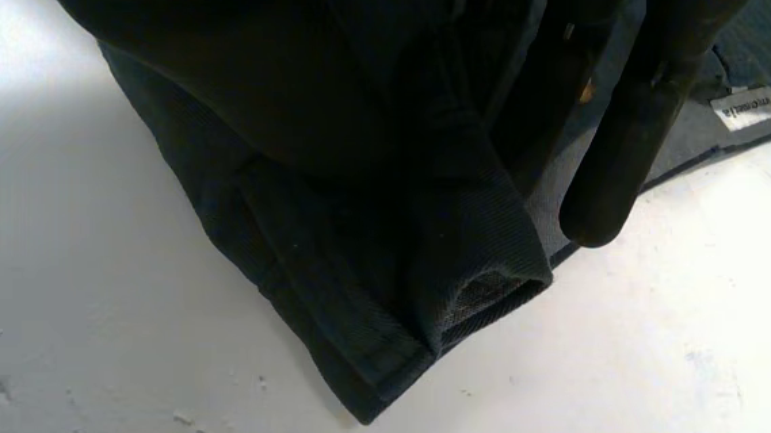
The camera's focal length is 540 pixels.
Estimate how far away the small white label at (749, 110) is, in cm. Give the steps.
True span ~ 1.6 cm
Opposite edges: (744, 92), (754, 123)
Apparent span = sqrt((754 - 744)**2 + (123 - 92)**2) = 33 px
Distance from the camera = focal length * true span / apparent span = 540 * 1.6 / 33 = 26.2 cm
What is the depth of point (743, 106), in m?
0.259
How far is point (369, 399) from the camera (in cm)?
10.3
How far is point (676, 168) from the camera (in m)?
0.217
